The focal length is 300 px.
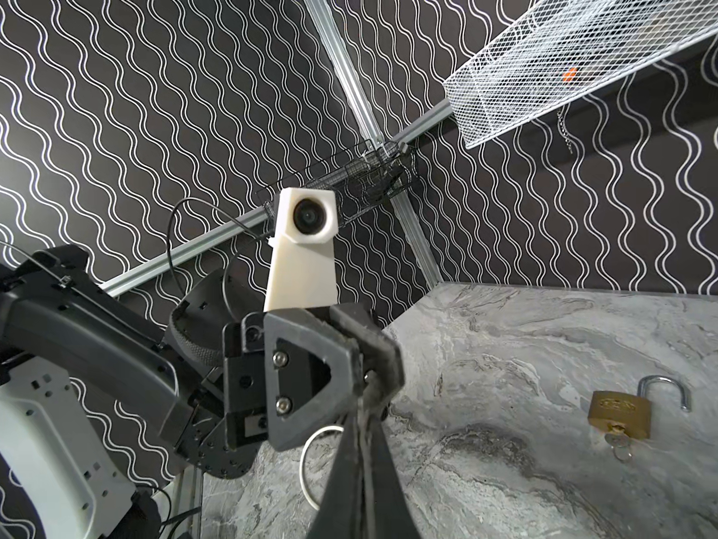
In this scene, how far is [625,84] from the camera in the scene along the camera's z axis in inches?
16.01

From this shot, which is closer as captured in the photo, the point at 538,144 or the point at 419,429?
the point at 419,429

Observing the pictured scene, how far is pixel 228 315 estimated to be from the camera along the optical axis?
0.238m

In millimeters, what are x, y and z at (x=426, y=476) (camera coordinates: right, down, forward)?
(84, 240, 378)

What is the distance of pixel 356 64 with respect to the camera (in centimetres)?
80.5

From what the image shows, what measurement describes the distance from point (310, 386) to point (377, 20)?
2.637 ft

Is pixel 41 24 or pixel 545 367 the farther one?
pixel 41 24

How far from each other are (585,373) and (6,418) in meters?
0.627

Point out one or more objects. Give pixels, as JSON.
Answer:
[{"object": "dangling ring", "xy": [301, 472]}]

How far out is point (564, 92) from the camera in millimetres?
345

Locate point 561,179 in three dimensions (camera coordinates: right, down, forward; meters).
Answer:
(0.362, -0.150, 0.530)

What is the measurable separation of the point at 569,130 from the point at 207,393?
0.610 meters

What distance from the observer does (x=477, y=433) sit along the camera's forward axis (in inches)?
15.55

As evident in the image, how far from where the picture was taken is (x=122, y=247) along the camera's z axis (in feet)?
1.965

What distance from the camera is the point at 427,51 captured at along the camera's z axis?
61.8cm

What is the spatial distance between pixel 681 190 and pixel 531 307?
26.1 centimetres

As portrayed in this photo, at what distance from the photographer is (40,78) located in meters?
0.540

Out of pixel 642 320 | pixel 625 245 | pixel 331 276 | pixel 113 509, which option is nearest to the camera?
pixel 331 276
